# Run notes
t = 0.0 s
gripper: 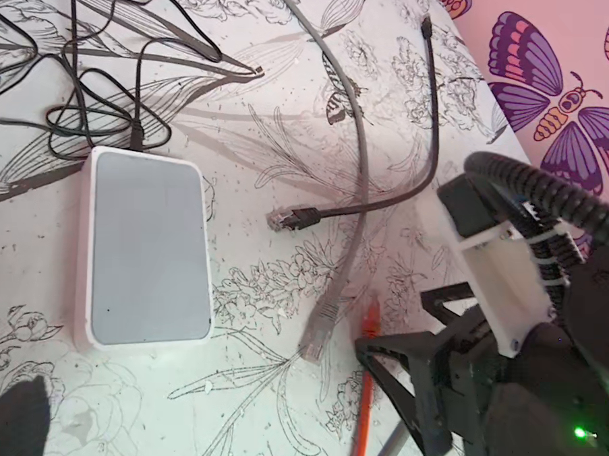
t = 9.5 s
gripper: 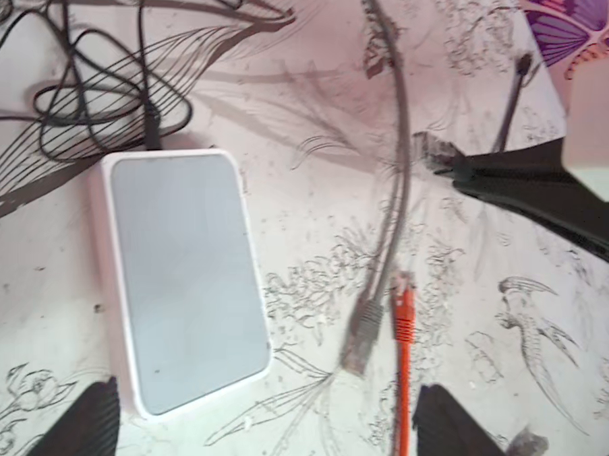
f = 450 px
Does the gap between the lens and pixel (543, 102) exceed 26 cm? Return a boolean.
True

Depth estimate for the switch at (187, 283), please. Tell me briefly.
Roughly 20.3 cm from the viewpoint.

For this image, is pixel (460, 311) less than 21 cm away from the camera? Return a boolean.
False

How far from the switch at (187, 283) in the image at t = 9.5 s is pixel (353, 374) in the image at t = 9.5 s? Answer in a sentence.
It comes to 12.9 cm.

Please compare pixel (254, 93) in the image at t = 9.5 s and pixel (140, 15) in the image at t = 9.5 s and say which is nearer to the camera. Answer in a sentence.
Pixel (140, 15) in the image at t = 9.5 s is closer.

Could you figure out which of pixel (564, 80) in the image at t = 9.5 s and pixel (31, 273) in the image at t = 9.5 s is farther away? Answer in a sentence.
The farther one is pixel (564, 80) in the image at t = 9.5 s.

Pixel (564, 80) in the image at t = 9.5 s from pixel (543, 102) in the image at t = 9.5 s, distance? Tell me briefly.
approx 11.0 cm

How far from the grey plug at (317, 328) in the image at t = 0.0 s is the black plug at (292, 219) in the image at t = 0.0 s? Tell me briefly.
Close to 7.3 cm.

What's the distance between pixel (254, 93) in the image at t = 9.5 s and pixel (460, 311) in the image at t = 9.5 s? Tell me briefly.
Around 22.5 cm, point to point.

